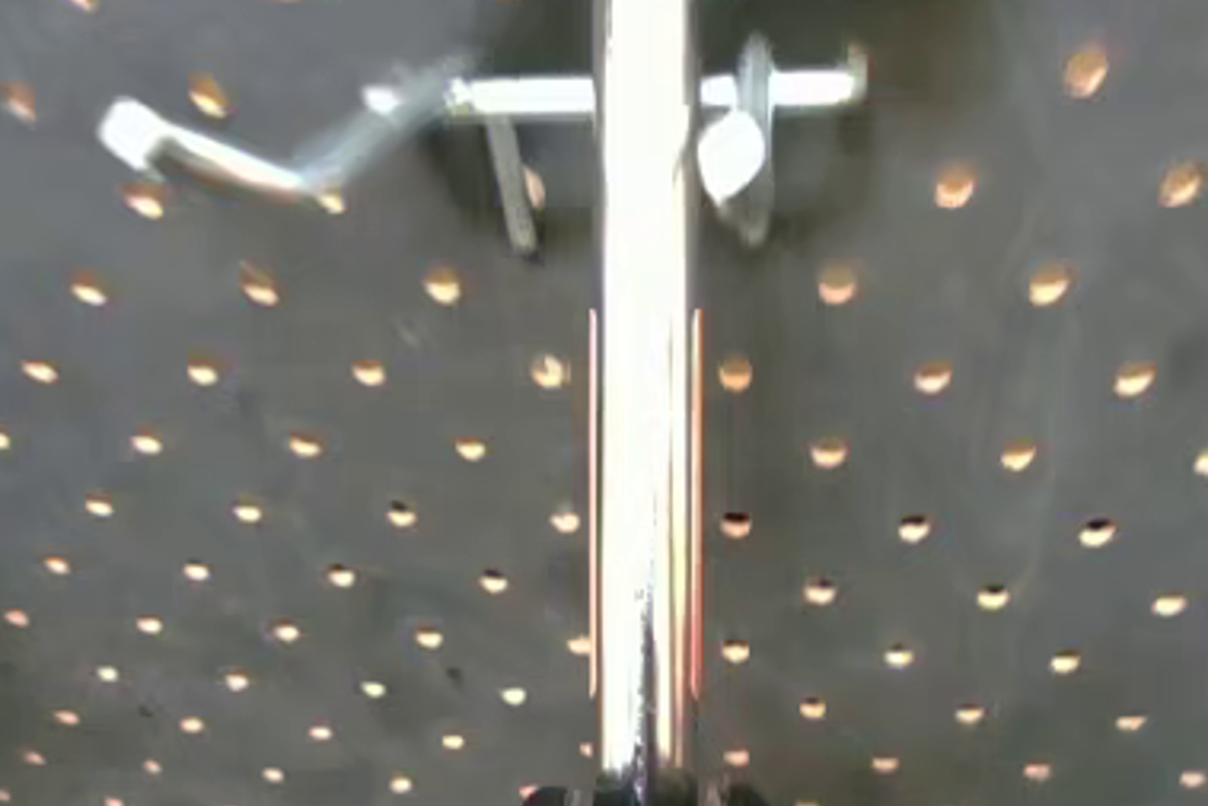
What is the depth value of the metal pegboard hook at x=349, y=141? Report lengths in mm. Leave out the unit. 134
